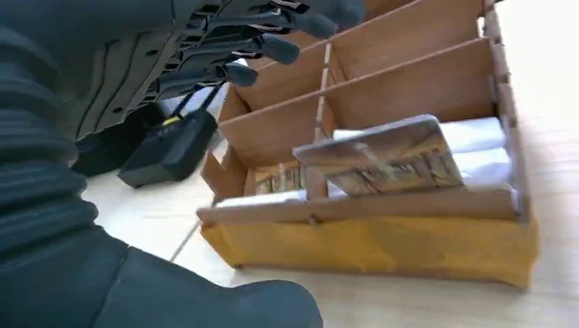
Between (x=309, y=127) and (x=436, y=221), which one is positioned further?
(x=309, y=127)

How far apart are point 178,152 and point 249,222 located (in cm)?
28.7

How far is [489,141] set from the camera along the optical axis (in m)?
0.150

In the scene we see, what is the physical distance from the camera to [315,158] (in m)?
0.124

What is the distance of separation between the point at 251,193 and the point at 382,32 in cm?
15.7

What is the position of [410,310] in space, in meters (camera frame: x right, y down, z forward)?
(0.067, 0.079, 0.162)

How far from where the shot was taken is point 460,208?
127mm

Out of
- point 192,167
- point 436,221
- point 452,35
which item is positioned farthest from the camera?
point 192,167

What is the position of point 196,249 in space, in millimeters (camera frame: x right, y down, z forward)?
(-92, 83, 296)

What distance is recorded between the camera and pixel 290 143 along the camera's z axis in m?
0.232

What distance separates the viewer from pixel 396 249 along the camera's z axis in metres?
0.159

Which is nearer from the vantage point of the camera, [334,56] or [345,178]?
[345,178]

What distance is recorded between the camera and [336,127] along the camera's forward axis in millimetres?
204

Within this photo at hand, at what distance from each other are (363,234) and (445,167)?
0.060 meters

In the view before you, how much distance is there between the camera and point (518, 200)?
0.388ft

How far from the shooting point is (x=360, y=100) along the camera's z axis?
190 mm

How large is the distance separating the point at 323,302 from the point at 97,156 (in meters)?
0.708

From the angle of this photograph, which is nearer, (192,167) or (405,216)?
(405,216)

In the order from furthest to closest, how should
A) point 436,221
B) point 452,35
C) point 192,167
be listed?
point 192,167 → point 452,35 → point 436,221

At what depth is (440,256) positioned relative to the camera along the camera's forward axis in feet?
0.493

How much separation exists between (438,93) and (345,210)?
9.0 cm

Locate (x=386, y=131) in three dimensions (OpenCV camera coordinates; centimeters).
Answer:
(3.4, -1.2, 10.5)

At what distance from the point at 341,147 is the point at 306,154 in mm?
15
